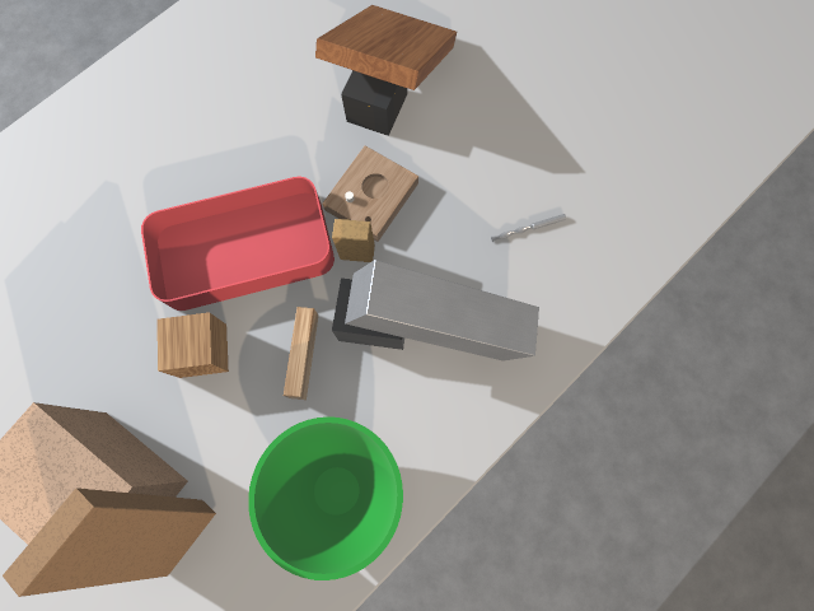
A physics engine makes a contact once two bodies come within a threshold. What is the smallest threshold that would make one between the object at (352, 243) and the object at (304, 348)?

56 millimetres

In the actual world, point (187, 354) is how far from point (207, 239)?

123 millimetres

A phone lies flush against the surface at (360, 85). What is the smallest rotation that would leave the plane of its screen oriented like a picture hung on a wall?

90°

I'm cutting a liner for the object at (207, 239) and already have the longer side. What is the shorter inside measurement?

83 millimetres

